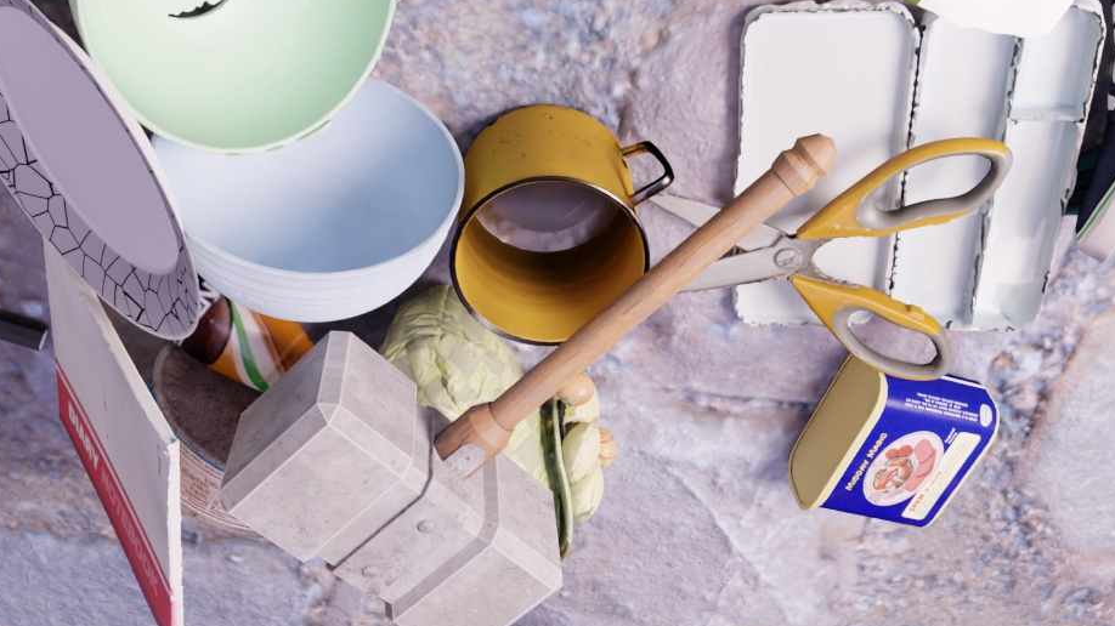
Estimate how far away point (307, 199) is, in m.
0.53
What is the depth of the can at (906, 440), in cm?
73.9
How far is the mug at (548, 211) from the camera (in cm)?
59.4
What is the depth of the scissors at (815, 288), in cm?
64.6
